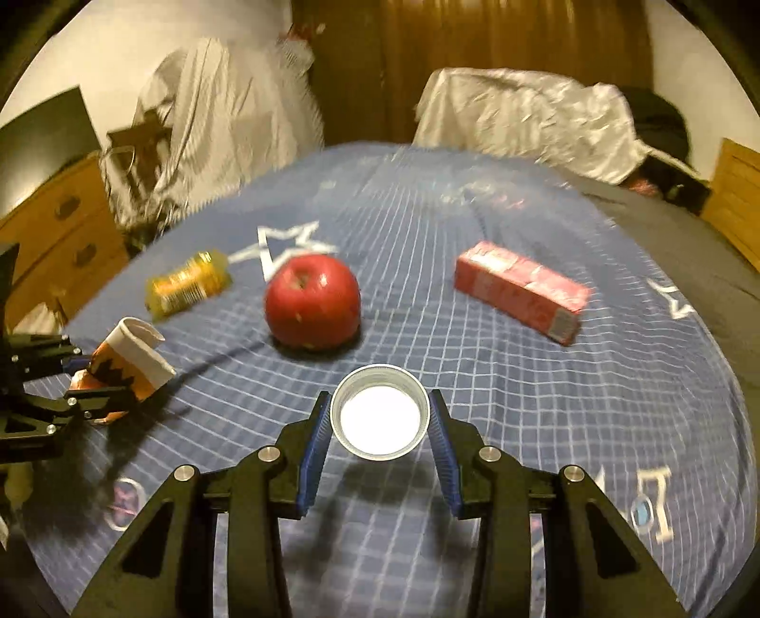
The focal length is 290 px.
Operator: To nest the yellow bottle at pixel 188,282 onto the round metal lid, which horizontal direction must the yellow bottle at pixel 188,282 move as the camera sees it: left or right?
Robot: right
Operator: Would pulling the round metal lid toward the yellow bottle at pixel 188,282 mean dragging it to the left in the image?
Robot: yes
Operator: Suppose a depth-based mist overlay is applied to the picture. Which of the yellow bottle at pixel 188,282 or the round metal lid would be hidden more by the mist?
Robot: the yellow bottle
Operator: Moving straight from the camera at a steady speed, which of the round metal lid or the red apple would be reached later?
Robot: the red apple
